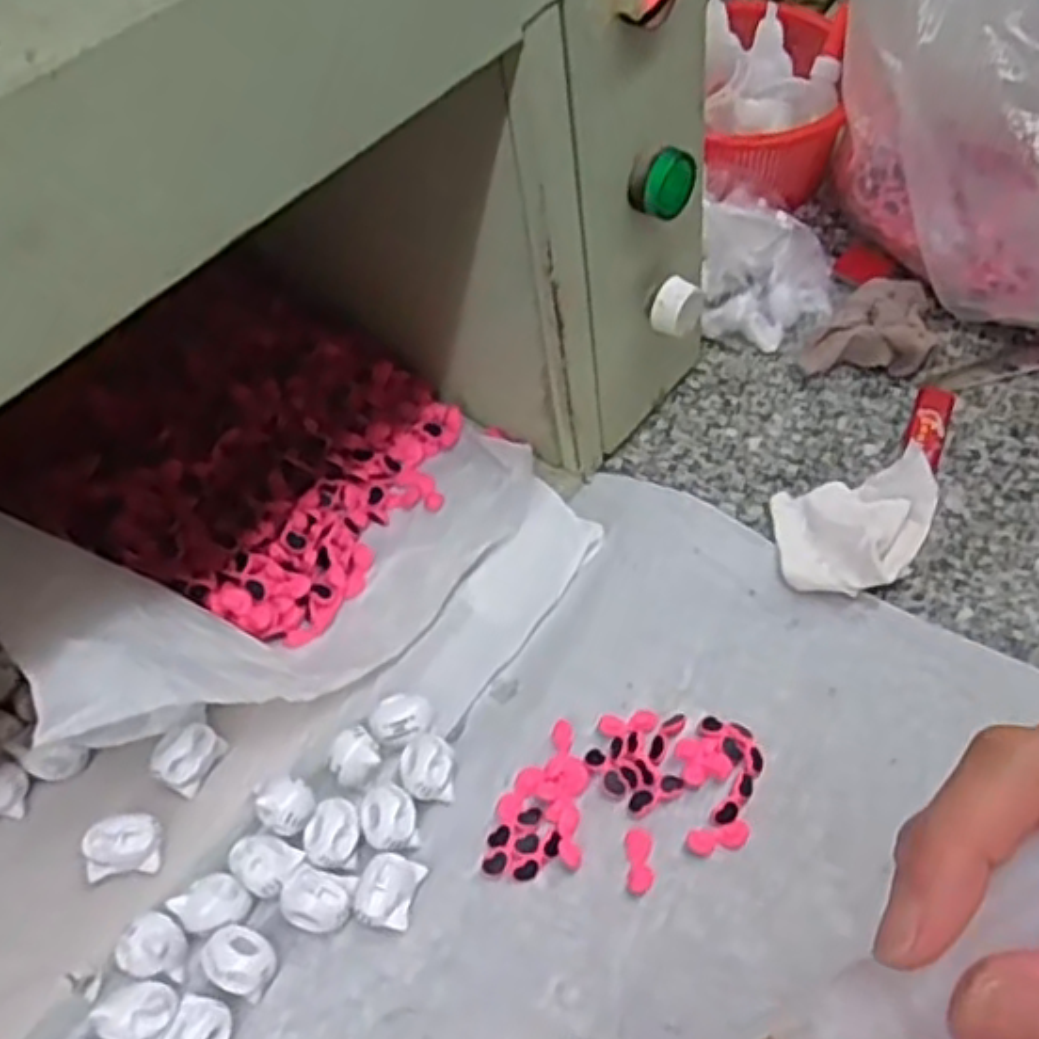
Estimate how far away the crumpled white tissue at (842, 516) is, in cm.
49.3
